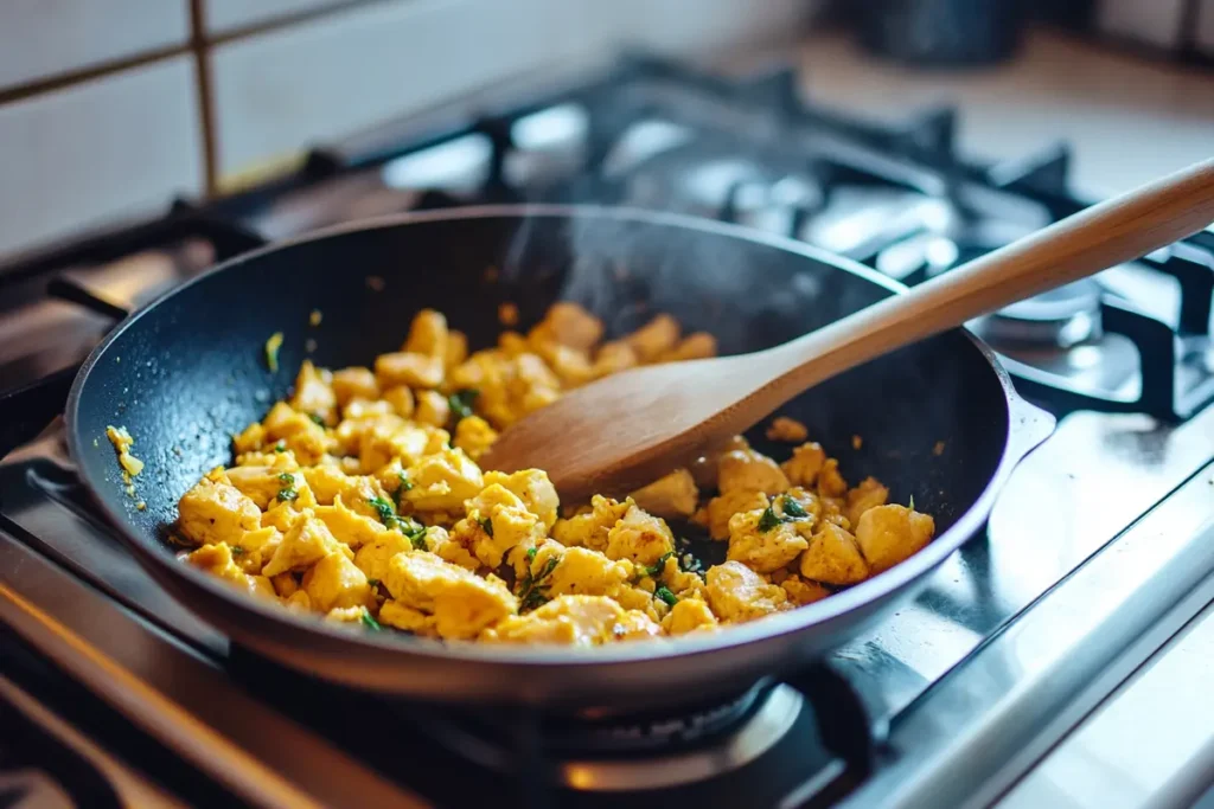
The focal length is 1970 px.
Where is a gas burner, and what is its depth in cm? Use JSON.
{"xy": [1046, 319], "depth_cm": 74.7}
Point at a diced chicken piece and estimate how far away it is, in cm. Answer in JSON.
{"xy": [567, 622], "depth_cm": 55.8}
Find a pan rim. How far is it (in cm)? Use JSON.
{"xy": [567, 655], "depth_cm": 50.1}
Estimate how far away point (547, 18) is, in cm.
96.7
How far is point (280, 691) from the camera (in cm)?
56.5
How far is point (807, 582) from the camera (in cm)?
63.9
